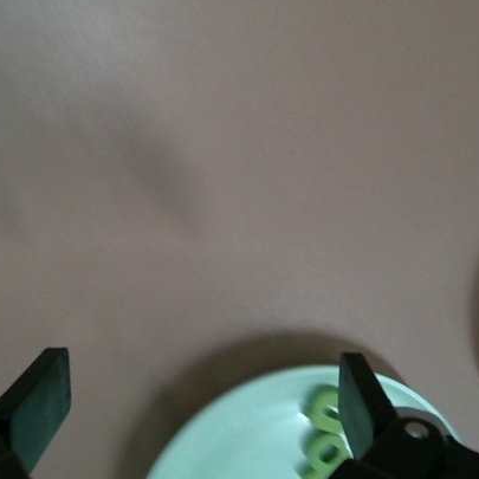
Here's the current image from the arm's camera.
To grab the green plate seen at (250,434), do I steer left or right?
Right.
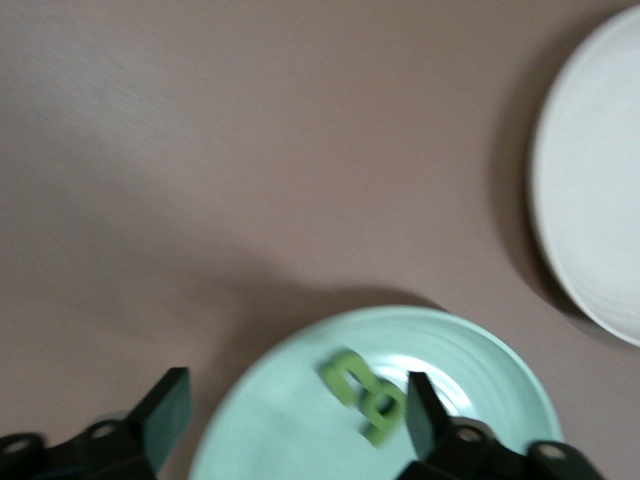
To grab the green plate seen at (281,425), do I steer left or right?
Left.
